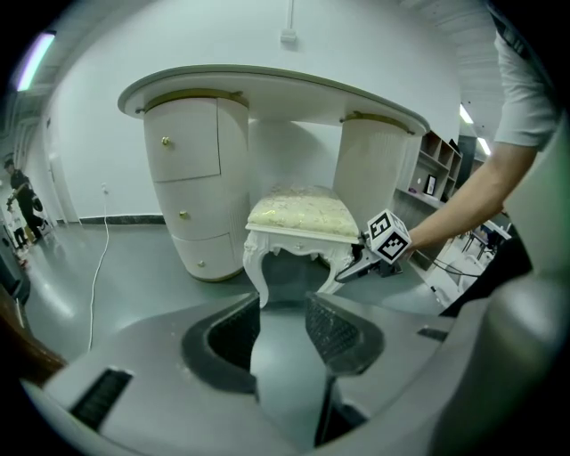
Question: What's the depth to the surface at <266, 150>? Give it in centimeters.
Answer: 75.3 centimeters

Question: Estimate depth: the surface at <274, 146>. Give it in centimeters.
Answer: 74.6 centimeters

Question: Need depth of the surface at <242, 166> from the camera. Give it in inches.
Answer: 17.4 inches

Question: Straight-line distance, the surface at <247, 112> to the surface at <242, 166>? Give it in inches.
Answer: 7.8 inches

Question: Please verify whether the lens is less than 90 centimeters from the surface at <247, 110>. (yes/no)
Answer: Yes

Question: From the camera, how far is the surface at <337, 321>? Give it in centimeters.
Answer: 7.1 centimeters

